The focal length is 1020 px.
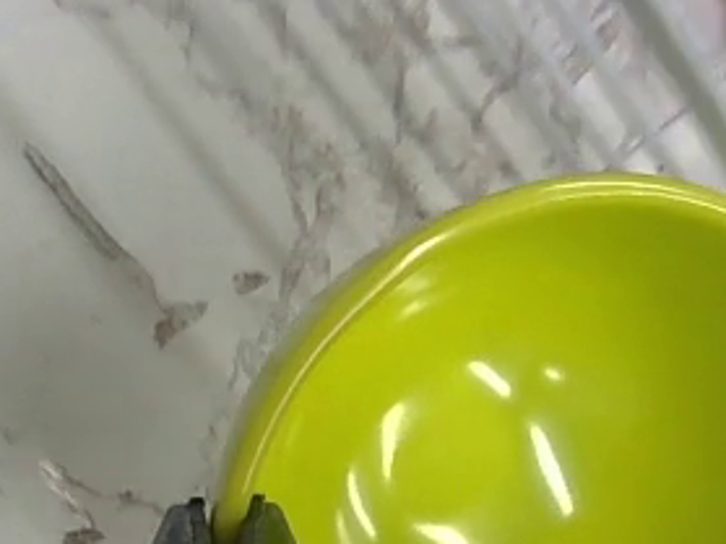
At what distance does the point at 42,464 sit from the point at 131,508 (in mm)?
25

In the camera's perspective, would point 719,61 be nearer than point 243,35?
No

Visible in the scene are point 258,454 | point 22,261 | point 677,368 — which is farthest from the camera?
point 22,261

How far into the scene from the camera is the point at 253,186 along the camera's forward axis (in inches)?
10.38

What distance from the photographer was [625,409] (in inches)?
7.25

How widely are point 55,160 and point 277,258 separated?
0.200 feet

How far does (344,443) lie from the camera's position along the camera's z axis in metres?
0.173

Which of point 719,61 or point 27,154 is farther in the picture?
point 719,61

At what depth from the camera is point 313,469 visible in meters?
0.169

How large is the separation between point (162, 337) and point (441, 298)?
108 millimetres

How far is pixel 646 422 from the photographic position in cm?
18.4

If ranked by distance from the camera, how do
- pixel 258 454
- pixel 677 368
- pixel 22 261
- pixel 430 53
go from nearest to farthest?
pixel 258 454
pixel 677 368
pixel 22 261
pixel 430 53

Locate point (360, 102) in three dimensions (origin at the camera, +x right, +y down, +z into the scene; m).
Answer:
(-0.001, -0.043, 0.270)

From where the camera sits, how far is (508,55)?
0.911ft

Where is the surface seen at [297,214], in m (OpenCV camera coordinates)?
(-0.017, -0.014, 0.266)

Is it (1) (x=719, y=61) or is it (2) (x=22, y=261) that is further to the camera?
(1) (x=719, y=61)

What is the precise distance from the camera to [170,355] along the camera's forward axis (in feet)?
0.847

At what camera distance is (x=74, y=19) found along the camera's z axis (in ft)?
0.841

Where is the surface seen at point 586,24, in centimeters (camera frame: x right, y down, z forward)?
(5.7, -6.3, 28.2)

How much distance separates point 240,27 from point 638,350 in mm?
137

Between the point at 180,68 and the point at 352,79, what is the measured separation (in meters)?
0.044

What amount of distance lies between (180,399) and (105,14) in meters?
0.098

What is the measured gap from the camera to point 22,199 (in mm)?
252
